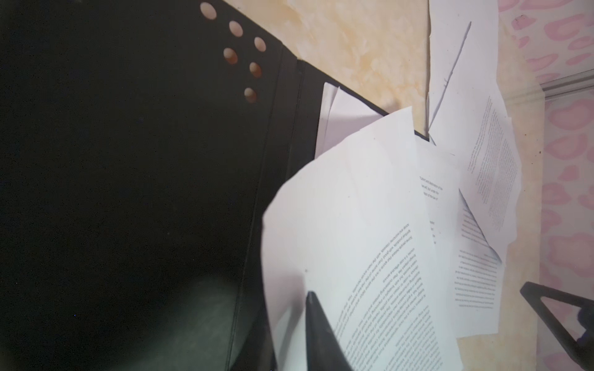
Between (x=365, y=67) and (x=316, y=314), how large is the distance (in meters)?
0.184

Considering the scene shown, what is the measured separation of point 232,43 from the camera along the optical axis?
11.2cm

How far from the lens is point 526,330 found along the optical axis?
0.415m

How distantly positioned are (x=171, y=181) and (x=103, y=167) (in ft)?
0.081

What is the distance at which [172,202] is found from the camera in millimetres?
98

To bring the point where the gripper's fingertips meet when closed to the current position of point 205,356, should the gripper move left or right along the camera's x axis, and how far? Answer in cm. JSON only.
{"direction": "left", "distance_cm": 4.3}

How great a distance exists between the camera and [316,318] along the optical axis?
0.246 ft

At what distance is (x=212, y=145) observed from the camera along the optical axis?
0.107m

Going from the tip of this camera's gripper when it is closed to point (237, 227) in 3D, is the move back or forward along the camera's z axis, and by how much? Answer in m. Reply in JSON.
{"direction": "forward", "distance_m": 0.021}

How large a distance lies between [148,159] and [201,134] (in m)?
0.026

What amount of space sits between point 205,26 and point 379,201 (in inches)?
6.23

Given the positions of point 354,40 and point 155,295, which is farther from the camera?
point 354,40

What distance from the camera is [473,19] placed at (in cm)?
29.4

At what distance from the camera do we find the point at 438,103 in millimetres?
239

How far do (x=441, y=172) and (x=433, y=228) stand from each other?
6.1 centimetres

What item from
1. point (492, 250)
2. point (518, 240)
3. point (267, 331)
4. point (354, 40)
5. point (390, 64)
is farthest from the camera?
point (518, 240)

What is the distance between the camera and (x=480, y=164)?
0.988 feet

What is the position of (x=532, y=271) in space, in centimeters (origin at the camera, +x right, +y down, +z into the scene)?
(51.6, 17.1, 44.3)

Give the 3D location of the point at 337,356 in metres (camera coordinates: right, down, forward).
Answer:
(0.014, 0.046, 0.060)

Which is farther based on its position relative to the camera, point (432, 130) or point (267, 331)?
point (432, 130)

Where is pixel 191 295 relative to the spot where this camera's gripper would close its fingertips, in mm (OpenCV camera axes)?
(-48, 0, 9)

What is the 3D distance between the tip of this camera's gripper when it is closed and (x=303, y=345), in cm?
6.0

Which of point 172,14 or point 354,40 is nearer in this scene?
point 172,14

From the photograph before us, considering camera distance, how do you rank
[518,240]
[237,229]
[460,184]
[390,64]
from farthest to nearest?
1. [518,240]
2. [460,184]
3. [390,64]
4. [237,229]

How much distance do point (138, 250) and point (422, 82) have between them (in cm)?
28.3

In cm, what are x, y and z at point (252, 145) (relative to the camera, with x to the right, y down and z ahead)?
(-2.1, -2.1, 11.9)

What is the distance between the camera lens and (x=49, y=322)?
0.253 ft
